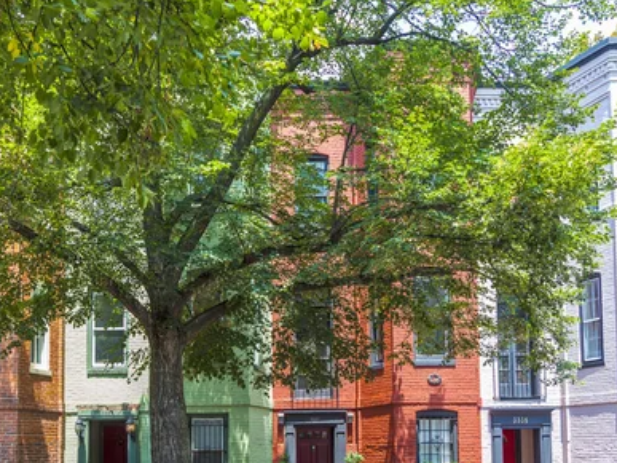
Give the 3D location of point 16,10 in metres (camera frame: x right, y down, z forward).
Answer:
(-2.57, -1.95, 8.31)

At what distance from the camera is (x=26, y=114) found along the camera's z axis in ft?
43.1

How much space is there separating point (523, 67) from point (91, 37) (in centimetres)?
914

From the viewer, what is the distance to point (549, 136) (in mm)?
14418

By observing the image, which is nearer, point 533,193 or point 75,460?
point 533,193

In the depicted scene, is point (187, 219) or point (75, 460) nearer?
point (187, 219)

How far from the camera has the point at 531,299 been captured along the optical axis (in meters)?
15.4

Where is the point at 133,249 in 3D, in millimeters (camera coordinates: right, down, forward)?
(-2799, 292, 15102)

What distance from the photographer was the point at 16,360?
22.1m

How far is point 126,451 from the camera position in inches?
984

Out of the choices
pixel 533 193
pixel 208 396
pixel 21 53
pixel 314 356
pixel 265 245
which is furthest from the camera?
pixel 208 396

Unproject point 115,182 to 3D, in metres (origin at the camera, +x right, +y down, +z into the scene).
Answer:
(-2.82, -0.71, 13.82)

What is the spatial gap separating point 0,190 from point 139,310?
3.60 metres

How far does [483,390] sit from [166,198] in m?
11.7

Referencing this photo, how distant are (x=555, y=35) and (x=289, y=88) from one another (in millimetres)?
4266

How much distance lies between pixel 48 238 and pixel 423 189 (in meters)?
5.41

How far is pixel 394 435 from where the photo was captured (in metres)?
22.9

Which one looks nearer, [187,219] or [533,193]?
[533,193]

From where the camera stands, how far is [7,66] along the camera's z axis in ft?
29.0

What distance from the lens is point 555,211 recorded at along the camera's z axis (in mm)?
12761

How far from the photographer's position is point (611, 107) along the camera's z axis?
23.6 m

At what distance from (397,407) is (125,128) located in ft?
54.1

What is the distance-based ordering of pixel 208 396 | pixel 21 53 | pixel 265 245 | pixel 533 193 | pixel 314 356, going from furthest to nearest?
pixel 208 396 → pixel 314 356 → pixel 265 245 → pixel 533 193 → pixel 21 53
